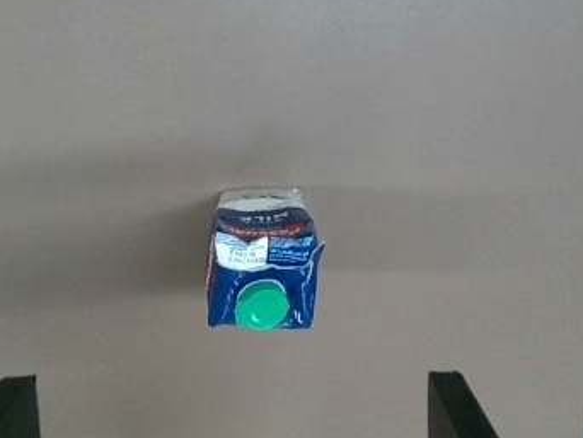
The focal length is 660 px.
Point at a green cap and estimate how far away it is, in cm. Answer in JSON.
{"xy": [263, 304], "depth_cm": 41.9}
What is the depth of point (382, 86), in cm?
60.2
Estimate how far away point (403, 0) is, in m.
0.590
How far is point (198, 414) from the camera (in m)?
0.651
